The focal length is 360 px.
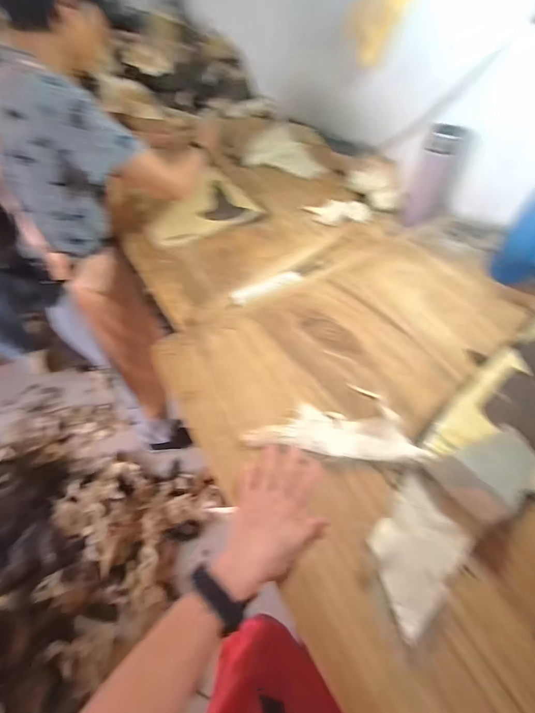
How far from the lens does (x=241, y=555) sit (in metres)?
0.397

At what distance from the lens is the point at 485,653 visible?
1.323ft

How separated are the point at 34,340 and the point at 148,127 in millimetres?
1140

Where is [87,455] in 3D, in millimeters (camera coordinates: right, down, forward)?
(-783, 431, 1554)

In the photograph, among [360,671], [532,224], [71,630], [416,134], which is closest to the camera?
[360,671]

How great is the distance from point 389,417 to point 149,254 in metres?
0.651

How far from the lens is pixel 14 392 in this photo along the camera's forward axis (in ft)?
5.756

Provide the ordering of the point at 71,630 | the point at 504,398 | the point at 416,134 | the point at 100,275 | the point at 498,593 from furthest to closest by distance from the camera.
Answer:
the point at 71,630 > the point at 100,275 > the point at 416,134 > the point at 504,398 > the point at 498,593

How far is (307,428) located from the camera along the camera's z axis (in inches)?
21.40

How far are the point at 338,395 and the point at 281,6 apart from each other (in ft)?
5.012

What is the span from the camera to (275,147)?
3.902 feet

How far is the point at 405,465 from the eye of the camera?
508 mm

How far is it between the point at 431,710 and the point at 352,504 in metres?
0.212

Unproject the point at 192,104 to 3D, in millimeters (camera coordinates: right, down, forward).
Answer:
(-267, -899, 1274)

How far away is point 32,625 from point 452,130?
1760 millimetres

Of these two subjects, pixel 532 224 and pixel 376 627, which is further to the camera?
pixel 532 224

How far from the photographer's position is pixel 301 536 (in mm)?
450

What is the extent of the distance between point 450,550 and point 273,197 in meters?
0.872

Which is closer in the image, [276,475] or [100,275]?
[276,475]

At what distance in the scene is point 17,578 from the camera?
48.43 inches

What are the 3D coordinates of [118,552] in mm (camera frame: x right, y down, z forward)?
(-543, 712, 1298)

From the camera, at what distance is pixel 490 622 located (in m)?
0.420
